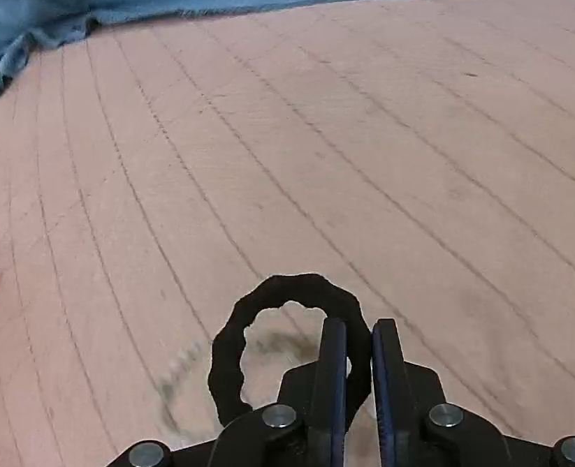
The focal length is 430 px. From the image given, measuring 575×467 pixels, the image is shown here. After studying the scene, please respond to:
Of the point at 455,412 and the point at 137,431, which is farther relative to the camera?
the point at 137,431

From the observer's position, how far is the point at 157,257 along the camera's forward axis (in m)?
0.211

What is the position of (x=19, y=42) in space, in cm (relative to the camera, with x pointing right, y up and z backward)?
(-34.7, 23.0, -42.4)

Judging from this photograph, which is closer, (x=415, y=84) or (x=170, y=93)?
(x=415, y=84)

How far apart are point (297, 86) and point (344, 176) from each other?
0.078m

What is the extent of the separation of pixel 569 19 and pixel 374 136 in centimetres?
16.9

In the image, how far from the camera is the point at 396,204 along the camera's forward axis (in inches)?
7.26

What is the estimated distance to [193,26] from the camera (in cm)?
33.2

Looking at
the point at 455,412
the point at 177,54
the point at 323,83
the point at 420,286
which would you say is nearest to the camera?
the point at 455,412

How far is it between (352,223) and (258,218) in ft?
0.149

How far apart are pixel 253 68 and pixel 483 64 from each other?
14.6 centimetres

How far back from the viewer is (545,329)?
135mm

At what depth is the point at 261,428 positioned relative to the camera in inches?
3.05

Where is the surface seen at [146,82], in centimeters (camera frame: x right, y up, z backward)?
(-11.1, 11.3, -30.4)

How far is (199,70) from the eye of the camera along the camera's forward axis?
28.8cm

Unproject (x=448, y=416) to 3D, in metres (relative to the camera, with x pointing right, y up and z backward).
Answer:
(0.031, -0.038, -0.077)

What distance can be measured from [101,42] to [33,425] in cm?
36.2

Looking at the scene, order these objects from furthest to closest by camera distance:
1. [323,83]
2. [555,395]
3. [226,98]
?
[226,98], [323,83], [555,395]

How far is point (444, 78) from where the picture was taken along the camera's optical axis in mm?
215

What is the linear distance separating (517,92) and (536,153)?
0.044 metres

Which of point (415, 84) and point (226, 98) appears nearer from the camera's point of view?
point (415, 84)

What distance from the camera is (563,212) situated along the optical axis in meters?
0.155

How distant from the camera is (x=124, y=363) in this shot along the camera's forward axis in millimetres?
185
